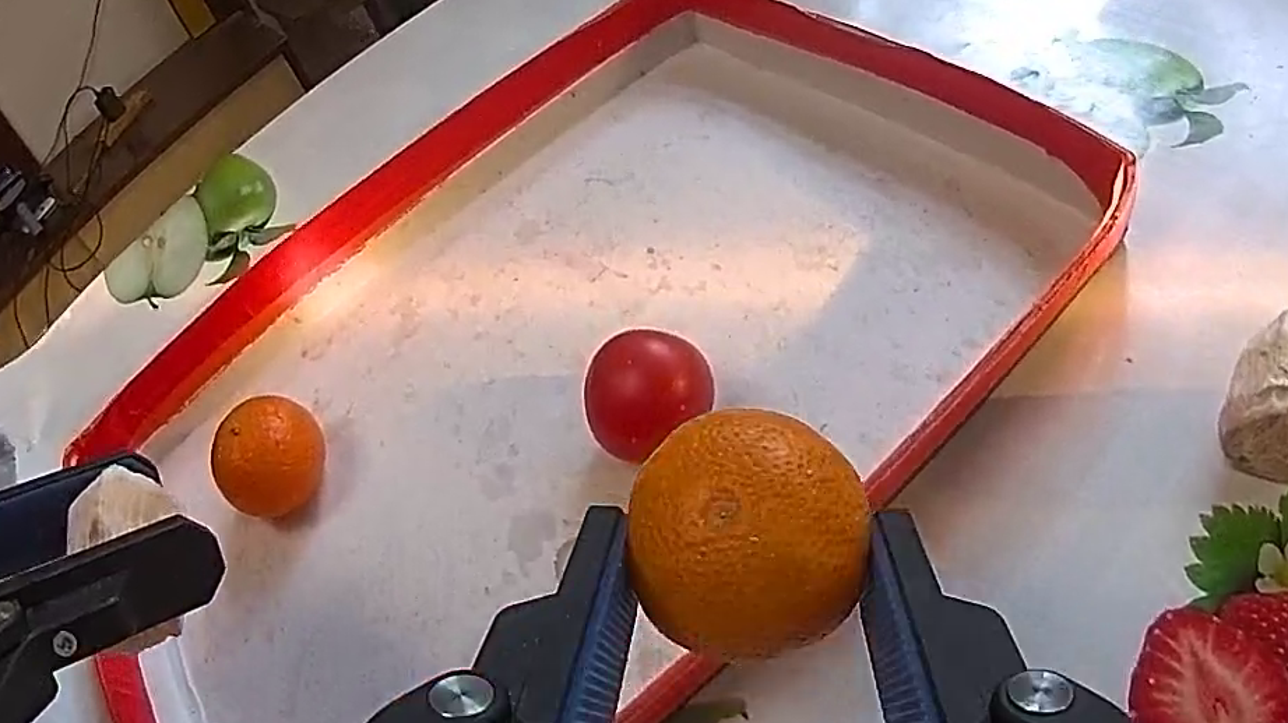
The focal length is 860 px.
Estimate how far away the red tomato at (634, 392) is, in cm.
20.7
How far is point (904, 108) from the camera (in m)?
0.272
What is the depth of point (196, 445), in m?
0.256
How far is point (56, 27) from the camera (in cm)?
143.0
